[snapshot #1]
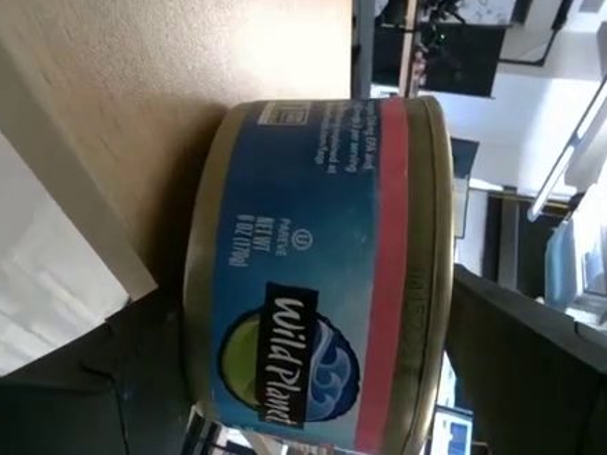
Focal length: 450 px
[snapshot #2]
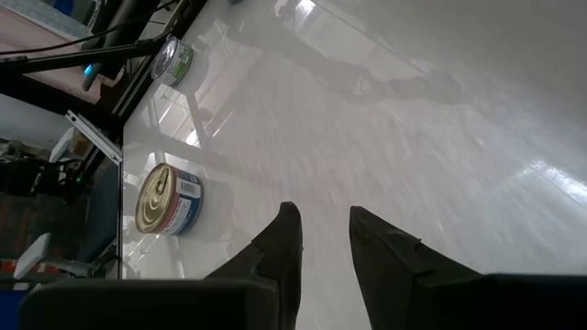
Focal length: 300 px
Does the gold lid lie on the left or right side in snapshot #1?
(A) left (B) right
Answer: (B)
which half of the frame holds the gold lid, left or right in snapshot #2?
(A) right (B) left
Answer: (B)
